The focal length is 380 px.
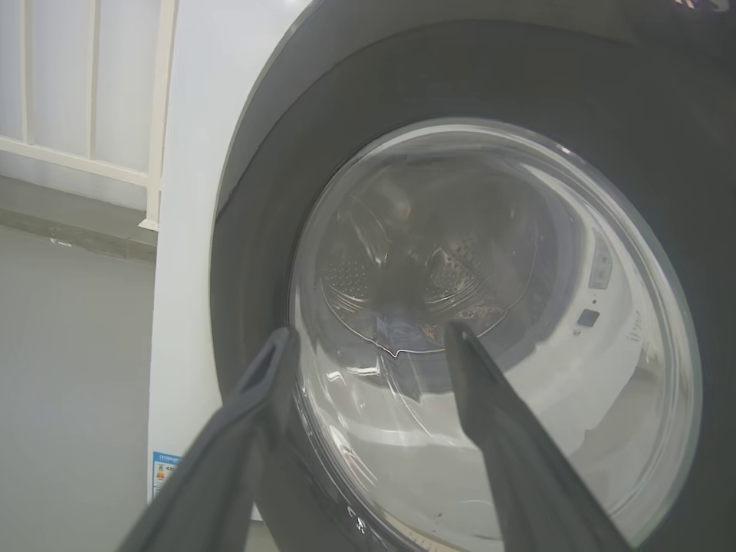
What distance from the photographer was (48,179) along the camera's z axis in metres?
1.040

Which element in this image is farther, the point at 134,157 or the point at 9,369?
the point at 134,157

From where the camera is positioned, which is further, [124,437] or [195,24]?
[124,437]

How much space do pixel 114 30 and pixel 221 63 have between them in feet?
2.633

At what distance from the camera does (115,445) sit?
0.595 meters

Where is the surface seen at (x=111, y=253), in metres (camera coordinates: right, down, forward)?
(-0.702, -0.062, 1.035)

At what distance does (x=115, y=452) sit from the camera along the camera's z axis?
1.918 feet

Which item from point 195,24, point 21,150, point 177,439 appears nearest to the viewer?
point 195,24

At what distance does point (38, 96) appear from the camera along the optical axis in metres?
0.894

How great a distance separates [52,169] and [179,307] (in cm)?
98.1

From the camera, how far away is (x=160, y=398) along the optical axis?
0.439 metres

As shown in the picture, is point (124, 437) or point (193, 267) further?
point (124, 437)

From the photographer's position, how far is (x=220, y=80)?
30.5cm

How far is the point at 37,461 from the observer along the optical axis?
0.537 metres

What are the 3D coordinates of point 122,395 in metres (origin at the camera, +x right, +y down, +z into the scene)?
(-0.441, 0.215, 0.682)

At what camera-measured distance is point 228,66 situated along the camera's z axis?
301 mm

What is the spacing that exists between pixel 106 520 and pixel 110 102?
898 millimetres

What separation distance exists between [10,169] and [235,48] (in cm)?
115.6

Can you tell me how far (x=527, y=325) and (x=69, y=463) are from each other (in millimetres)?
672

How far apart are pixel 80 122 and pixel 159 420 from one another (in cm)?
86.8

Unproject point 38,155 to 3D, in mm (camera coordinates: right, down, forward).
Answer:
(-854, -313, 958)

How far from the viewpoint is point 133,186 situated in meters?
1.047

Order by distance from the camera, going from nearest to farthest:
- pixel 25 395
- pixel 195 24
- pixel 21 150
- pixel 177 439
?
pixel 195 24 → pixel 177 439 → pixel 25 395 → pixel 21 150
